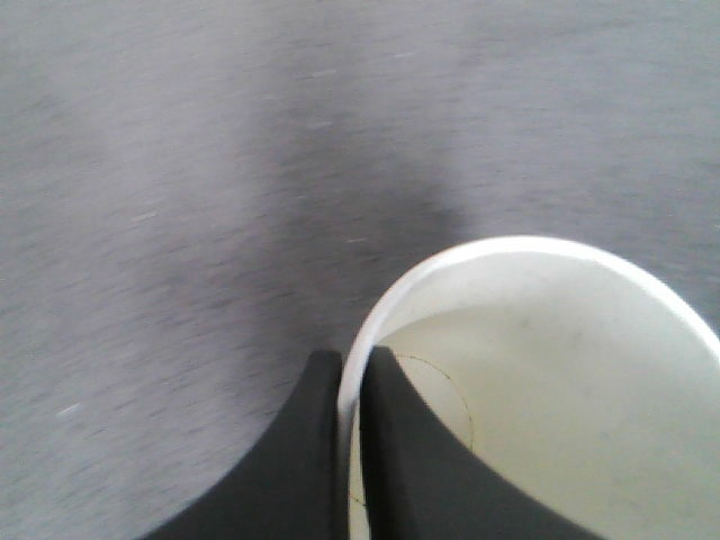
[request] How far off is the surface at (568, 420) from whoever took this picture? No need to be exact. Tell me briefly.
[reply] The surface at (568, 420) sits about 14 cm away.
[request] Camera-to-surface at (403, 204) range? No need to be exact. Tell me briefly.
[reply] It's 29 cm away.
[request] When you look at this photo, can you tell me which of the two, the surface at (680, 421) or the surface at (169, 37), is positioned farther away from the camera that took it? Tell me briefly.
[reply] My answer is the surface at (169, 37).
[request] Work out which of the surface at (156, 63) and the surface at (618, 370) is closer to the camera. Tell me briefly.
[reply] The surface at (618, 370) is nearer the lens.
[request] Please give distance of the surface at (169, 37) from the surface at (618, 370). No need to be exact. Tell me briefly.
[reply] It comes to 31 cm.
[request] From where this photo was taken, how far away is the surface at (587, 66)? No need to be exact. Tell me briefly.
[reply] I'd say 33 cm.
